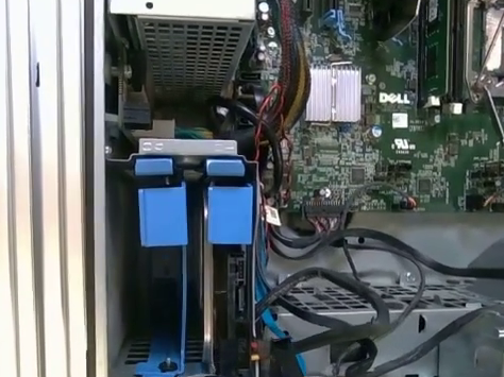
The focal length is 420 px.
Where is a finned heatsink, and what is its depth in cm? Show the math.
Location: (334, 95)
Opposite edges: (333, 121), (336, 68)
Apparent span = sqrt((336 - 333)^2 + (121 - 68)^2) = 53 px
Physical span ≈ 4.2 cm
Depth = focal length * physical span / apparent span = 420 * 4.2 / 53 = 33.3 cm
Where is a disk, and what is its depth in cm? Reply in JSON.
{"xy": [230, 213], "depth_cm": 19.2}
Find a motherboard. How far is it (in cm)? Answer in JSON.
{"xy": [382, 127], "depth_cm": 34.0}
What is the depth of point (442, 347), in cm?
26.3
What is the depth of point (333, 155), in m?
0.336
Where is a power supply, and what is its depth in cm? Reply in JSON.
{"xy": [184, 10], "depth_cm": 17.7}
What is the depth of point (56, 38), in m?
0.325
